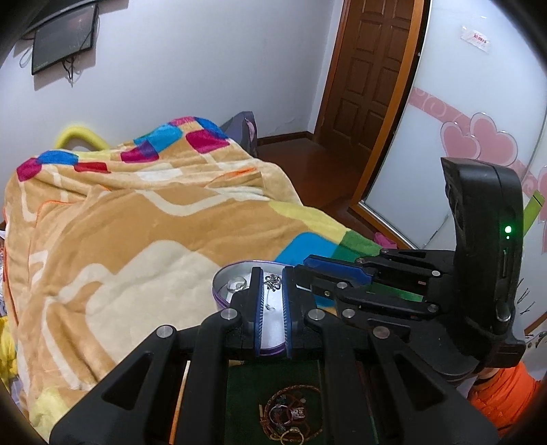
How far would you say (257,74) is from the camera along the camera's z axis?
1297mm

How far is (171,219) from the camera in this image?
259mm

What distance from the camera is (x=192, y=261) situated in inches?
9.24

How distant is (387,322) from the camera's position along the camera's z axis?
0.279 ft

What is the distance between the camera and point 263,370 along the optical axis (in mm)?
153

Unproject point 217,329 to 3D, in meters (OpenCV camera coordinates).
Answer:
(-0.021, 0.040, 0.069)

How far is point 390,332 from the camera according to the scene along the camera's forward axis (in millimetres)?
65

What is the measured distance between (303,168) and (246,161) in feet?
3.78

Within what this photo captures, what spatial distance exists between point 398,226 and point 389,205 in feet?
0.44

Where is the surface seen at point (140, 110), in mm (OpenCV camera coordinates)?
(-800, -659, 948)

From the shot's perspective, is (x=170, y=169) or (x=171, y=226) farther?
(x=170, y=169)

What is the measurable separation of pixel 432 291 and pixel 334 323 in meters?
0.08

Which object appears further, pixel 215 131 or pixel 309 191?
pixel 309 191

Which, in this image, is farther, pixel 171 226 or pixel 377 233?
pixel 377 233

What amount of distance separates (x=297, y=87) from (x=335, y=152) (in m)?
0.73

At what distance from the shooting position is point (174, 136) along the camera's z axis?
0.56 metres

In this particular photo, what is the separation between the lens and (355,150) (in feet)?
5.74

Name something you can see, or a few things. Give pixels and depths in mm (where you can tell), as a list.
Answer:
- heart-shaped purple tin (224,279): 197 mm
- small silver earring (271,281)
- brown door (369,78): 1318 mm
